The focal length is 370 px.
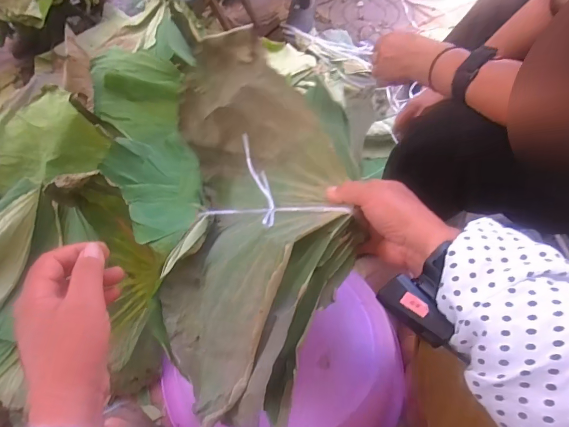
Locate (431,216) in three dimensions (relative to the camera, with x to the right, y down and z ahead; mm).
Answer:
(143, 4, 394)

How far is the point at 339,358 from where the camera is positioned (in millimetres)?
601

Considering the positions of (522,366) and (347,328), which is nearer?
(522,366)

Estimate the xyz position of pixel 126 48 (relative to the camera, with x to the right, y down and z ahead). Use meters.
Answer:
(-0.456, -0.470, 1.034)

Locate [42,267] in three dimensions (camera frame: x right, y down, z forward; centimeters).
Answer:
(-19.4, 4.3, 27.0)

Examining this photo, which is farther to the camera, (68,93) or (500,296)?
(68,93)

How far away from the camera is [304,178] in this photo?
0.505 meters

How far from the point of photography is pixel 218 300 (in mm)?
464

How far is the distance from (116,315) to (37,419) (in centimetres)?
54.7

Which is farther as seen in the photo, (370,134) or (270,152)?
(370,134)

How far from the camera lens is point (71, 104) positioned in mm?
779

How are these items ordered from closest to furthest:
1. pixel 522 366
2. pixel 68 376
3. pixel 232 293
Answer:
pixel 68 376, pixel 522 366, pixel 232 293

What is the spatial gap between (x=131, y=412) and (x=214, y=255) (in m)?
0.475

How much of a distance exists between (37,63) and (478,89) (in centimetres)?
114.6

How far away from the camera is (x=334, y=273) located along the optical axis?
44.0 centimetres

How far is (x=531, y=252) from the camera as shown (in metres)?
0.333

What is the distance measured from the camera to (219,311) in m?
0.458

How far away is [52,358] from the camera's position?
9.14 inches

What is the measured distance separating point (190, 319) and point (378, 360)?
0.318 meters

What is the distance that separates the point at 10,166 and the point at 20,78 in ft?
2.436

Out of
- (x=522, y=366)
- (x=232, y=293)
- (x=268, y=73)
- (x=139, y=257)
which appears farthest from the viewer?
(x=139, y=257)

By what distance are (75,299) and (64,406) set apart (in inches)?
2.87

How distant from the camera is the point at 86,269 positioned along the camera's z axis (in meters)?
0.281
